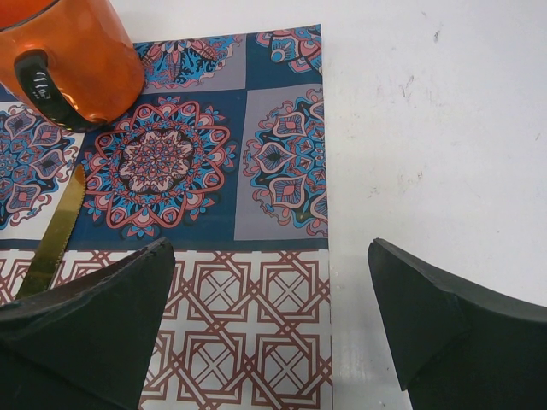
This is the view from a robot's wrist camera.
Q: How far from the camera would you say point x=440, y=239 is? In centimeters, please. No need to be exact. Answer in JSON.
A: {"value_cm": 18}
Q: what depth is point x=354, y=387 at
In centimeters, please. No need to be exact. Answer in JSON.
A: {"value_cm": 16}
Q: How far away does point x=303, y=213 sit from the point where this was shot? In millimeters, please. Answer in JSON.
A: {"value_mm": 196}
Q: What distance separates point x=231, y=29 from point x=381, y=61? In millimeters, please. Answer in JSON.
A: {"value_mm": 124}
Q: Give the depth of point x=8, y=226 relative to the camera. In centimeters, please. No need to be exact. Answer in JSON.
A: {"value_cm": 21}
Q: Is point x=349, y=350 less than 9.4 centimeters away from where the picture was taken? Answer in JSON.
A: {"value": false}
